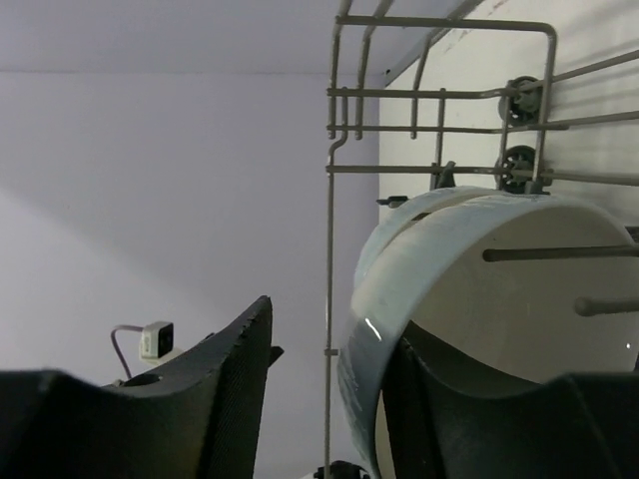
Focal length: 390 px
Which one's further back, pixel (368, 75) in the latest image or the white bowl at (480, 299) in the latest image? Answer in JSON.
{"estimate": "pixel (368, 75) in the latest image"}

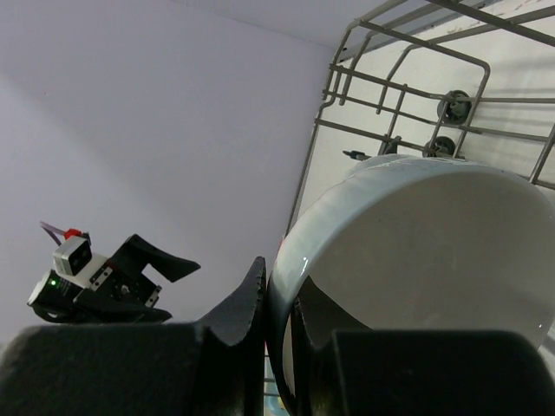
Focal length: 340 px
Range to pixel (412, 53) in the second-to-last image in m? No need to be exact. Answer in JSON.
{"estimate_m": 0.61}

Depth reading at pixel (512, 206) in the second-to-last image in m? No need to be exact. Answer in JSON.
{"estimate_m": 0.11}

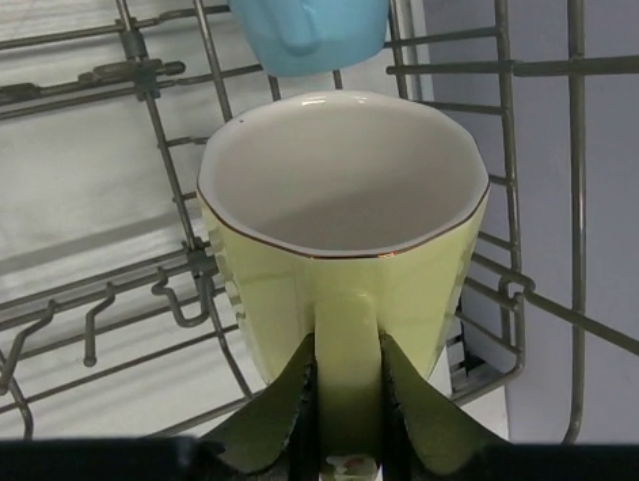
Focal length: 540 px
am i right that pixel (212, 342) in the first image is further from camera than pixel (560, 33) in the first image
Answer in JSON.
{"estimate": false}

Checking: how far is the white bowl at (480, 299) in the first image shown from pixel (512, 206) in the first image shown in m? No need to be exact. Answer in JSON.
{"estimate_m": 0.08}

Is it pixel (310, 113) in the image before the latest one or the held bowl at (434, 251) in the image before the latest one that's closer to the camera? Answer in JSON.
{"estimate": "held bowl at (434, 251) in the image before the latest one"}

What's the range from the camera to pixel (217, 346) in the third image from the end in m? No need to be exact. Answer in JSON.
{"estimate_m": 0.09}

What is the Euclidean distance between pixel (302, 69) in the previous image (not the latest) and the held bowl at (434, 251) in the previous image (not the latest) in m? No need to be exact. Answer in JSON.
{"estimate_m": 0.83}

